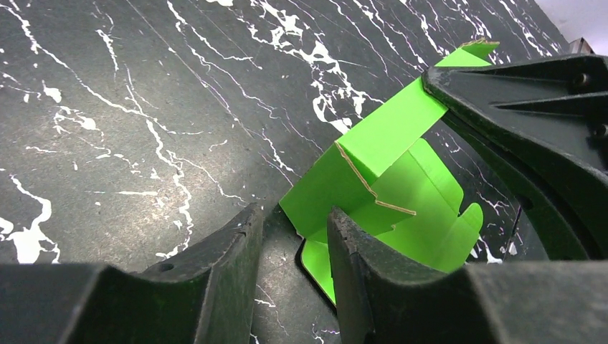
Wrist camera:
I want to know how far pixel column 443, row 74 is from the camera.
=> roughly 16 centimeters
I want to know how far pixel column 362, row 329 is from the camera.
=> roughly 7 centimeters
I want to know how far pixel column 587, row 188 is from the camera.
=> roughly 13 centimeters
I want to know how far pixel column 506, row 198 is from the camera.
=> roughly 30 centimeters
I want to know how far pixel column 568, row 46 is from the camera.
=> roughly 53 centimeters
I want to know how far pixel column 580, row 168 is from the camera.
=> roughly 12 centimeters
